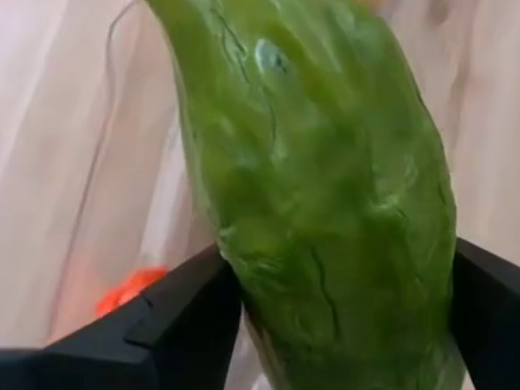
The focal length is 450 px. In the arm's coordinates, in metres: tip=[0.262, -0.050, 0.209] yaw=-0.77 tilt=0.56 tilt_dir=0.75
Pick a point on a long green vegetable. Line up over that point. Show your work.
Long green vegetable: pixel (317, 192)
Where the gripper would land: (347, 261)
Gap right in the picture ≈ -0.008 m
Gap up in the picture ≈ 0.010 m
Picture right, in the arm's axes = (cos(yaw), sin(yaw)) = (cos(-0.77), sin(-0.77)) = (0.718, -0.696)
Picture up, in the arm's axes = (-sin(yaw), cos(yaw)) = (0.696, 0.718)
Move = gap right · picture right + gap up · picture up = -0.008 · (0.718, -0.696) + 0.010 · (0.696, 0.718) = (0.001, 0.013) m
Goal = tip + move = (0.262, -0.050) + (0.001, 0.013) = (0.263, -0.037) m
Length of the move = √(0.001² + 0.013²) = 0.013 m
Already lined up (within 0.02 m)? 0.013 < 0.02, so yes
